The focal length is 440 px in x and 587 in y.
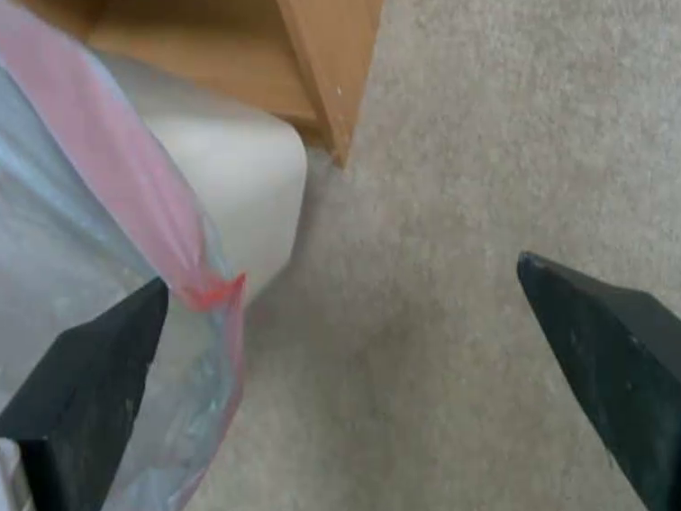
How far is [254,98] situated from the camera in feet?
1.57

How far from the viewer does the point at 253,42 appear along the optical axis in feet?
1.65

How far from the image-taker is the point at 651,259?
1.348ft

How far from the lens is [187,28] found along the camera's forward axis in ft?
1.76

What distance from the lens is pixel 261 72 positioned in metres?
0.49

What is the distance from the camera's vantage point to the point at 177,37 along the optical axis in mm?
537

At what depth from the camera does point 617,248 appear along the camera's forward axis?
16.52 inches

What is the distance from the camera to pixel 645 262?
41.1 centimetres

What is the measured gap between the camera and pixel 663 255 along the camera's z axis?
0.41 metres
